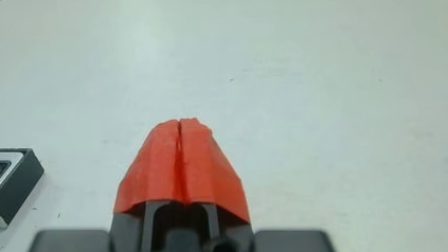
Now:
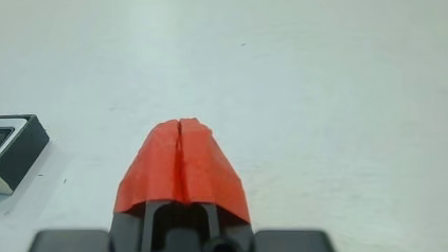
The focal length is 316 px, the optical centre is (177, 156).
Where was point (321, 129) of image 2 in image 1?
[303, 168]
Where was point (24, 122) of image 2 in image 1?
[21, 156]
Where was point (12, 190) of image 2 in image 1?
[6, 223]
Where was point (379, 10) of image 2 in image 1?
[359, 47]
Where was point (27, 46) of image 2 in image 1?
[22, 72]
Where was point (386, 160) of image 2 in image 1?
[362, 200]
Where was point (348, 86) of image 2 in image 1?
[329, 124]
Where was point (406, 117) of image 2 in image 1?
[381, 157]
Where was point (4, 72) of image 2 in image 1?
out of view
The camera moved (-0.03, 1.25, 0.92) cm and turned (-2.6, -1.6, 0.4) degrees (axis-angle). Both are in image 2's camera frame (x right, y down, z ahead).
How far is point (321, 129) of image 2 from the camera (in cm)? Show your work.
In image 1: (303, 168)
Lens distortion: small
Without the rotation = (303, 168) rotated by (2.6, 1.6, -0.4) degrees = (313, 153)
Disparity in y = 153 - 129 = 24 px
Pixels from centre = 153 - 156 = -3 px
Depth = (focal length * move down - pixels from centre * move ahead) / disparity = (316 * 1.25 - (-3) * 0.92) / 24 = (395 - (-2.76)) / 24 = 397.76 / 24 = 16.6 cm
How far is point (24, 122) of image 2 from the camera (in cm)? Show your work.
In image 1: (21, 156)
Lens distortion: small
Without the rotation = (21, 156) rotated by (2.6, 1.6, -0.4) degrees = (32, 143)
Disparity in y = 143 - 122 = 21 px
Pixels from centre = 143 - 156 = -13 px
Depth = (focal length * move down - pixels from centre * move ahead) / disparity = (316 * 1.25 - (-13) * 0.92) / 21 = (395 - (-11.96)) / 21 = 406.96 / 21 = 19.4 cm
